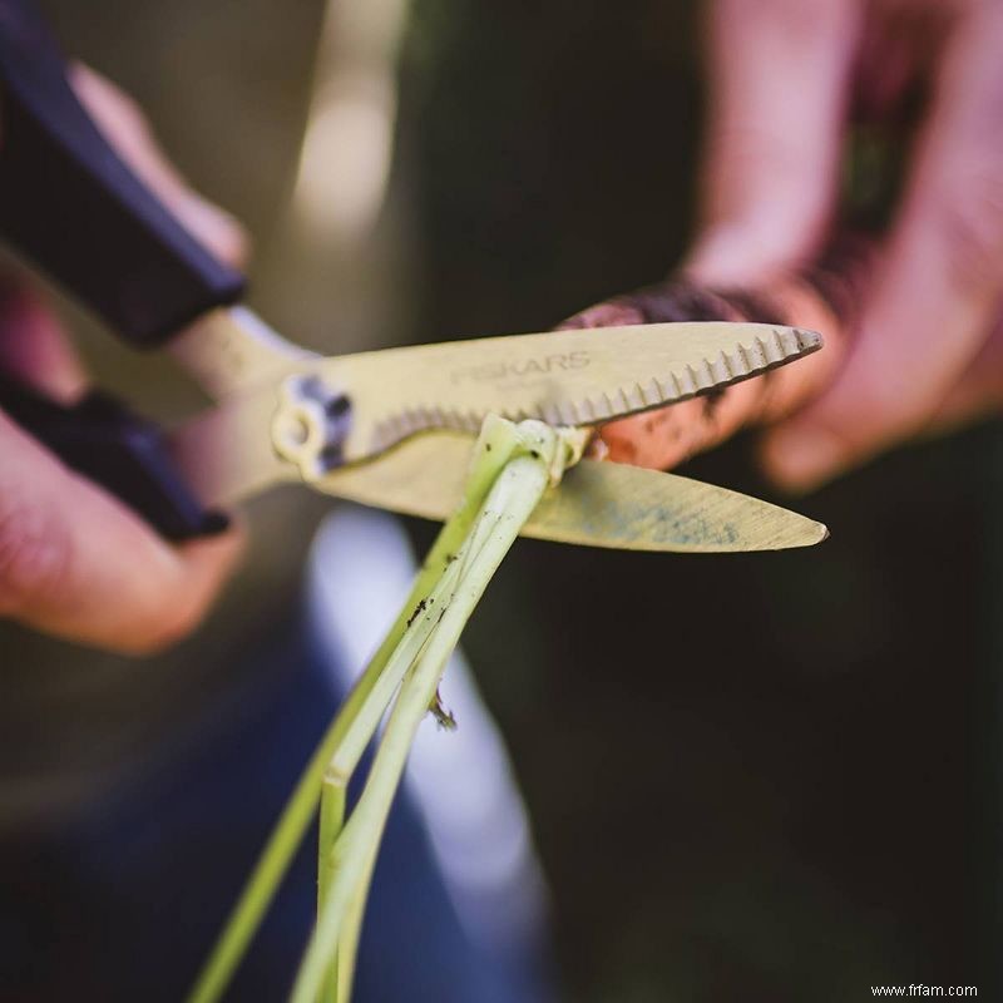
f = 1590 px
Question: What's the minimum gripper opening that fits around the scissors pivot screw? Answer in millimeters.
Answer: 18 millimeters

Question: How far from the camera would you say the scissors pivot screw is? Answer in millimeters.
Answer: 271 millimeters

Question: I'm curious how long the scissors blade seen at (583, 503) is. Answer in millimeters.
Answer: 76 millimeters

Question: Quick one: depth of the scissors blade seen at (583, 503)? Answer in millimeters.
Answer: 246 millimeters

